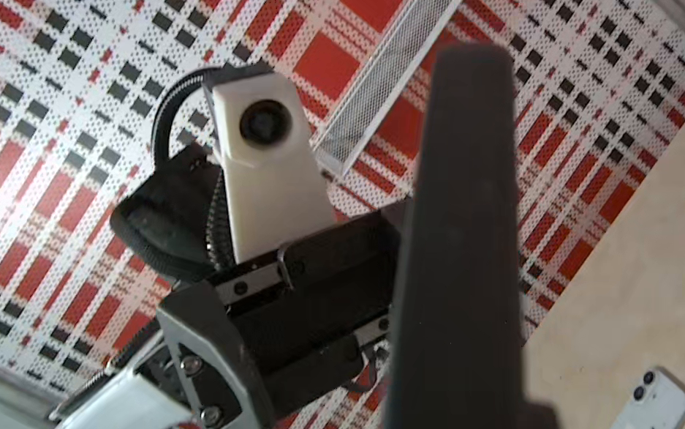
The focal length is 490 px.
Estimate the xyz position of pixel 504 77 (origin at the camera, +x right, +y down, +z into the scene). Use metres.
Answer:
(0.023, -0.018, 0.065)

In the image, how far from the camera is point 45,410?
34.83 inches

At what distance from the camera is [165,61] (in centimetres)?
76.8

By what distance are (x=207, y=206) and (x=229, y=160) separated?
0.086 metres

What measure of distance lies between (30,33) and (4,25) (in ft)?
0.099

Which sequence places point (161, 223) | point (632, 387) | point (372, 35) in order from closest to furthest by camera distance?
1. point (161, 223)
2. point (632, 387)
3. point (372, 35)

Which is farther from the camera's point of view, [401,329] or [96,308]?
[96,308]

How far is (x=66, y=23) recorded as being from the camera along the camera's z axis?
772mm

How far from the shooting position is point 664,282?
1.674ft

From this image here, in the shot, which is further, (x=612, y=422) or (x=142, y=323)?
(x=142, y=323)

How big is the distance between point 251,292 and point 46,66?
0.672 meters

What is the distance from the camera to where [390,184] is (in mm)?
771

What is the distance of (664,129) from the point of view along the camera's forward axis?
0.701 metres

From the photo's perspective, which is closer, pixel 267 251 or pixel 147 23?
pixel 267 251

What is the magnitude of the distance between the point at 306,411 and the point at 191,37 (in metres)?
0.565

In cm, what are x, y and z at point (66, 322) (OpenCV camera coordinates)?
(-38.2, 14.5, 87.1)

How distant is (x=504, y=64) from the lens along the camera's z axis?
6.7cm

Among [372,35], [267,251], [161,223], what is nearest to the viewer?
[267,251]

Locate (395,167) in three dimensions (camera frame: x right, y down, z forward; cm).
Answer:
(8.7, -6.8, 76.4)

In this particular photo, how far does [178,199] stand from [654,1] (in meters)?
0.734

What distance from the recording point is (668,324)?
47.3cm

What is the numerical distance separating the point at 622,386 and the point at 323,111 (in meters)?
0.531

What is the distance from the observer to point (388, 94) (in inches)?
27.19
